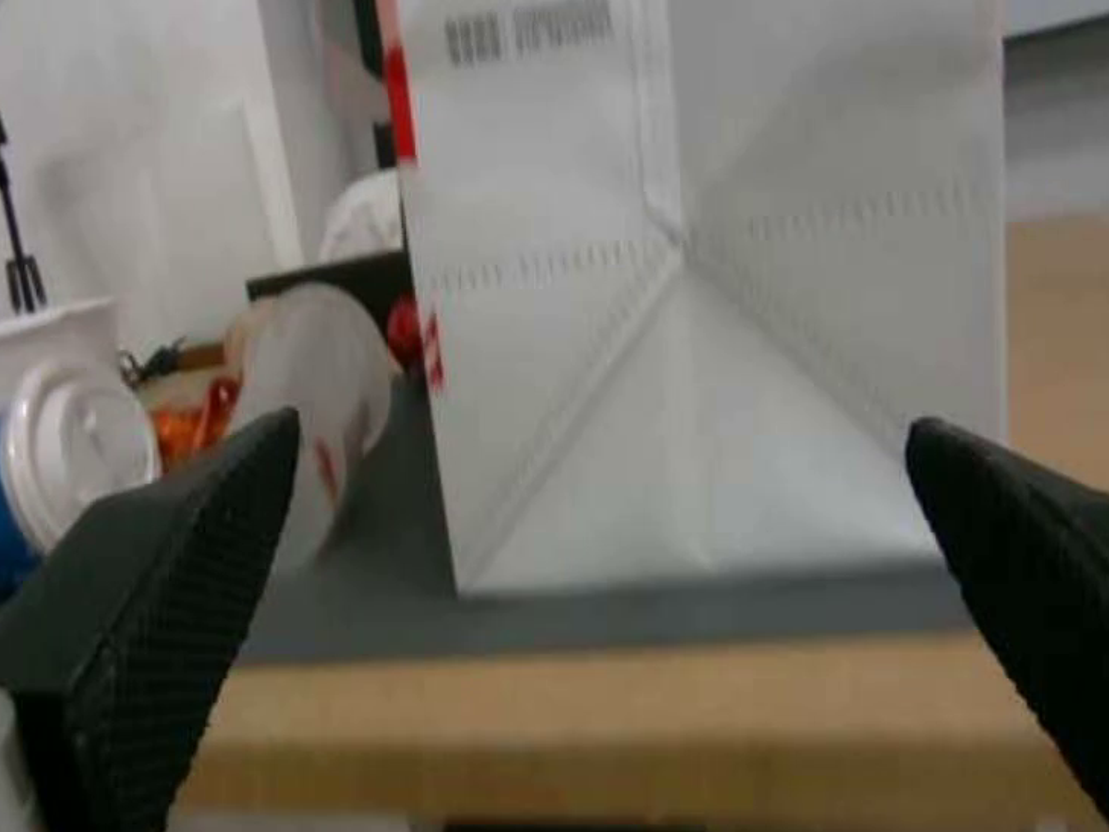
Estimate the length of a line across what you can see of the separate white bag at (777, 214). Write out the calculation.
Actual span ≈ 18.9 cm
Edge pixels: (408, 223), (1001, 210)
Span in pixels = sqrt((1001 - 408)^2 + (223 - 210)^2) = 593 px
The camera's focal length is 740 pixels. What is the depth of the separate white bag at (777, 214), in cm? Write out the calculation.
Depth = focal length * actual span / span in pixels = 740 * 18.9 / 593 = 23.6 cm
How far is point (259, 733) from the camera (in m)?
0.230
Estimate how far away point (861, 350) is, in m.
0.236
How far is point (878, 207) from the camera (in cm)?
22.6
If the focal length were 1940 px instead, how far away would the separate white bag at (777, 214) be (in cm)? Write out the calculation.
Depth = focal length * actual span / span in pixels = 1940 * 18.9 / 593 = 61.8 cm
